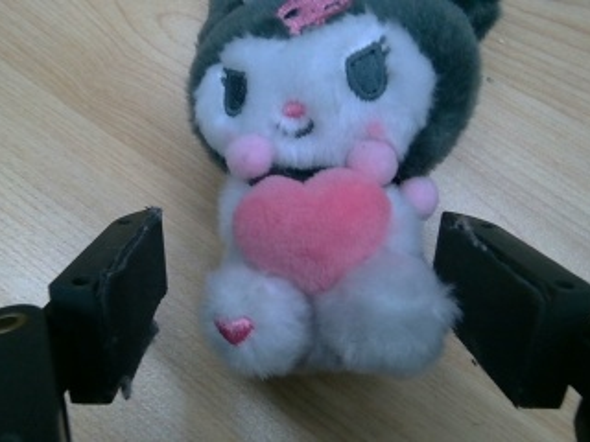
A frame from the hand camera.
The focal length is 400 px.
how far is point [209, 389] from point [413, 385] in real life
6.0cm

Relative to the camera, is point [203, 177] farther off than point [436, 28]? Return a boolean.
true

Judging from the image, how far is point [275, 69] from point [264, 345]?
5.8cm

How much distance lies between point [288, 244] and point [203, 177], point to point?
6.4cm

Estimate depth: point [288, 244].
7.6cm

